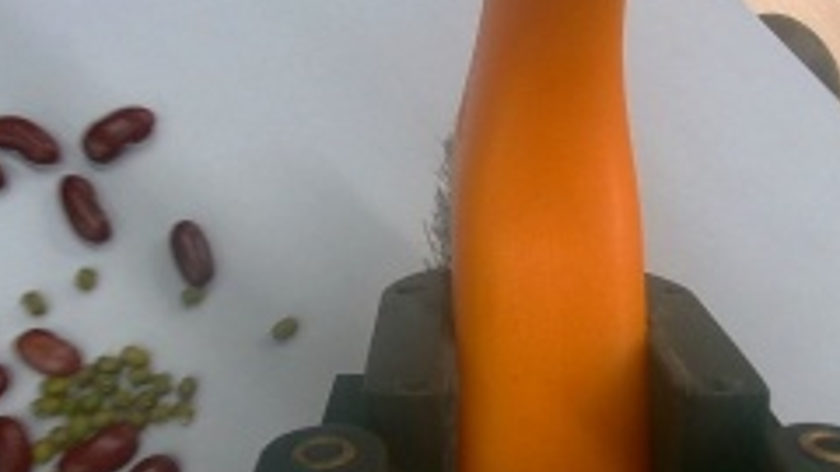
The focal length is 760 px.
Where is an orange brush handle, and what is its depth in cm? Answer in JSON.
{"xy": [551, 288], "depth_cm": 7.2}
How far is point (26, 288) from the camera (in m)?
0.160
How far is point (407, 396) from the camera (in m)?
0.067
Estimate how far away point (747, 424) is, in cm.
6.7
